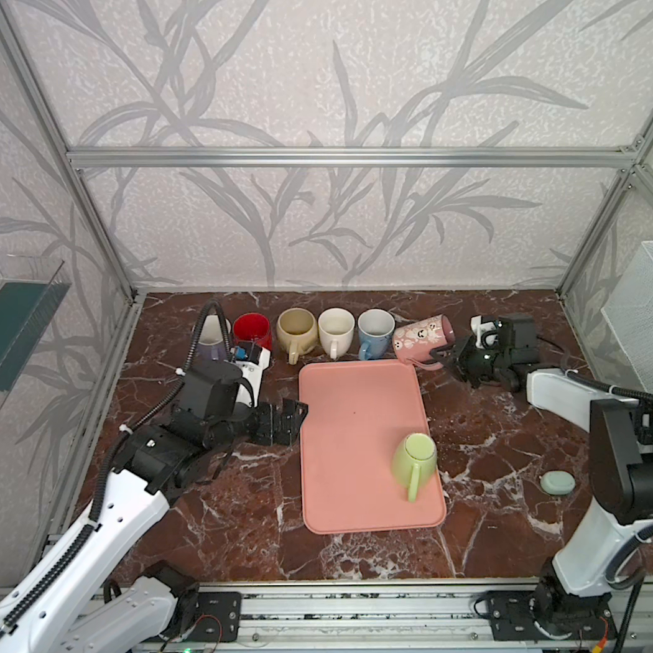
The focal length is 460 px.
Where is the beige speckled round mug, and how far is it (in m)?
(294, 328), 1.106 m
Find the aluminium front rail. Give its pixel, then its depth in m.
(381, 630), 0.744 m
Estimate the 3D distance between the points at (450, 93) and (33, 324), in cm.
84.8
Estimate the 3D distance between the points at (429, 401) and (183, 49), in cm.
85.1
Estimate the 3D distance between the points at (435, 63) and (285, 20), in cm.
28.2
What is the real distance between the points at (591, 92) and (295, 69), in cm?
57.7
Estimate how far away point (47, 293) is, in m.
0.731
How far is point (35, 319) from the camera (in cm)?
69.9
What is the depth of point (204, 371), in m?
0.554
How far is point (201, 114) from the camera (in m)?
0.920
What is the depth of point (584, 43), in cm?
82.9
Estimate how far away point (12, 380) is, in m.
0.659
